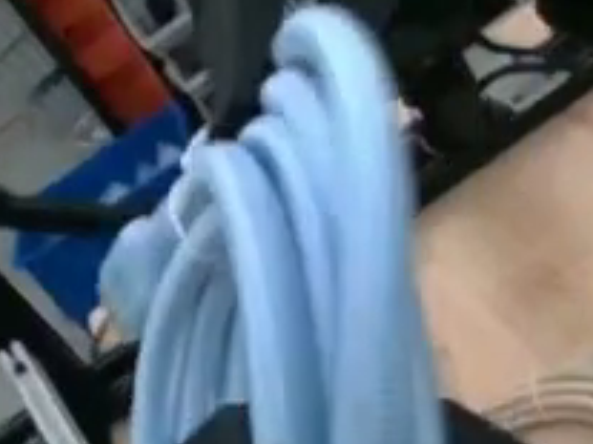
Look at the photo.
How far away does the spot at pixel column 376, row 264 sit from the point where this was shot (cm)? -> It's 9.5 cm away.
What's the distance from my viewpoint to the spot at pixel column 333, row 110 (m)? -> The camera is 0.108 m from the spot at pixel column 333, row 110.
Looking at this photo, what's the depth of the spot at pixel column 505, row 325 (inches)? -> It's roughly 22.5 in from the lens.
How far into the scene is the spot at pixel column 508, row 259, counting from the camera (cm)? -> Roughly 61.8 cm.
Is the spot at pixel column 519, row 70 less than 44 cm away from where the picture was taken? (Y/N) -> N
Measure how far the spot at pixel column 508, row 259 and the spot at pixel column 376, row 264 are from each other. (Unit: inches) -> About 21.2 in apart.
